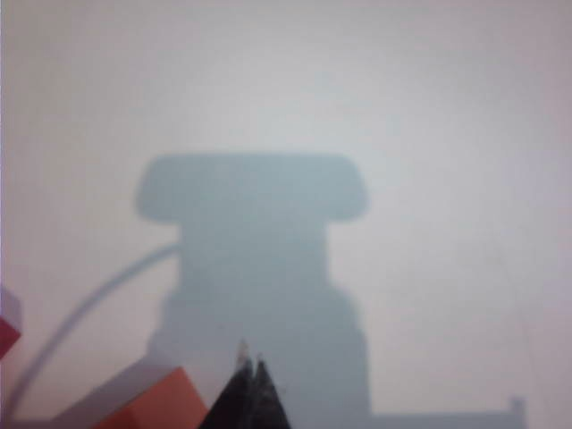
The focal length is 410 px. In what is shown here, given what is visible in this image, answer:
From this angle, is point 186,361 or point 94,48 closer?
point 186,361

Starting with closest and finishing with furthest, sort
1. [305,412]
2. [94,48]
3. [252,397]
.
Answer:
[252,397] → [305,412] → [94,48]

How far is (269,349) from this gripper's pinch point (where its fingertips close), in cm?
5.2

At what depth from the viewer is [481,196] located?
15.9 centimetres

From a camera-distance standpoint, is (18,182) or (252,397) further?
(18,182)

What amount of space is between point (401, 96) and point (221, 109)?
0.240 feet

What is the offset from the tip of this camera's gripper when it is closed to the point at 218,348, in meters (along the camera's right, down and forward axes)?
(-0.017, 0.011, 0.050)

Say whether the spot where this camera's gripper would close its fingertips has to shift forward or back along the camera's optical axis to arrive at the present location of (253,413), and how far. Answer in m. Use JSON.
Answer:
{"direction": "back", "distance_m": 0.018}

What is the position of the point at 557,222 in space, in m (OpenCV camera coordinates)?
(0.103, 0.004, 0.159)

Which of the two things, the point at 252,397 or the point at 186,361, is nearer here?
the point at 252,397

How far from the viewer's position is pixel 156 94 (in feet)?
0.532

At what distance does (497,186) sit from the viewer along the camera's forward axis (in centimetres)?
16.0

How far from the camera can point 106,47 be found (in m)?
0.165

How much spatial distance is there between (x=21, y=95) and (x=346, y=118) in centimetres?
12.8

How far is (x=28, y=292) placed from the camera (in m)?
0.147

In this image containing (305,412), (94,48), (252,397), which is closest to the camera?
(252,397)

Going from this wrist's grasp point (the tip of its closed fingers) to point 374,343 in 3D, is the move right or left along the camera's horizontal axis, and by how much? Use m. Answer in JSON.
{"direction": "right", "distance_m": 0.039}

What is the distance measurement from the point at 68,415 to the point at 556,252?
187 mm

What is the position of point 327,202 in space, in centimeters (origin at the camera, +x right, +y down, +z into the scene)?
(1.4, -0.4, 15.7)

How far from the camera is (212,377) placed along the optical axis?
14.4 cm

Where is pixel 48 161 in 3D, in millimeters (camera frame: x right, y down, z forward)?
(-92, -20, 155)

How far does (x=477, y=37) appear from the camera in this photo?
0.173 metres

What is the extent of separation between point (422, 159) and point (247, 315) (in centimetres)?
9.1

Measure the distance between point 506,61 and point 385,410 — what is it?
0.483 ft

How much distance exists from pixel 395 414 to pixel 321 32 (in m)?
0.150

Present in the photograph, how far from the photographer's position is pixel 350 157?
0.526 feet

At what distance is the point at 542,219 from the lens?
15.9 centimetres
